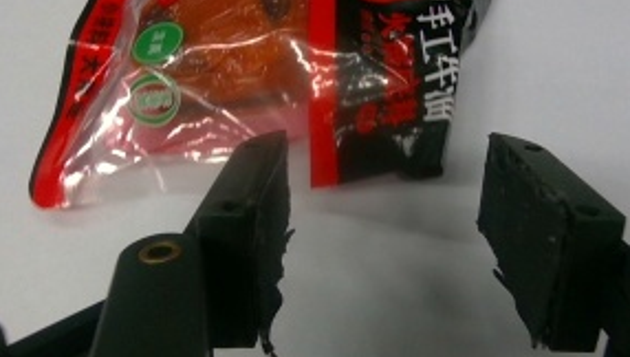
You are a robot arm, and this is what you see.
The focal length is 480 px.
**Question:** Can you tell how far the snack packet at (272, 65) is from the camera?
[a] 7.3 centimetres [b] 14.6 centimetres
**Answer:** b

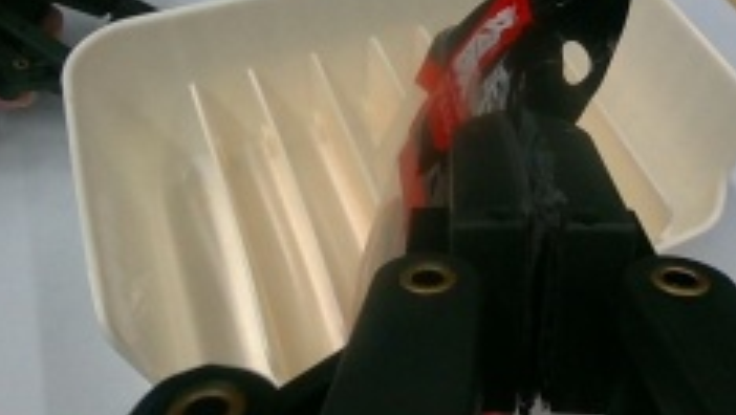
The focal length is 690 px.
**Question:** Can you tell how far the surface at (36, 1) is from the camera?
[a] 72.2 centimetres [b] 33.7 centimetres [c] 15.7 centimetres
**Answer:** b

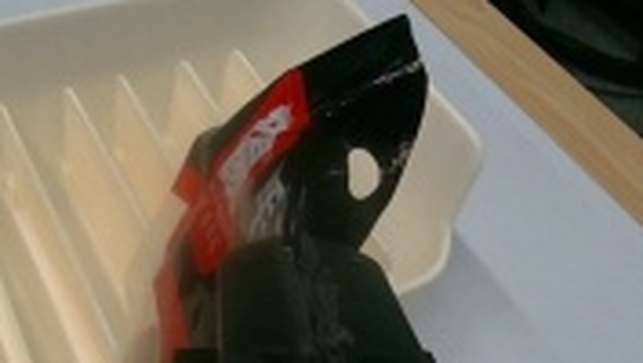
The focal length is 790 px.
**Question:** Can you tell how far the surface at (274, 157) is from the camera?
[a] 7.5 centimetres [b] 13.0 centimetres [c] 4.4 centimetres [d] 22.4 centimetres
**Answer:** b

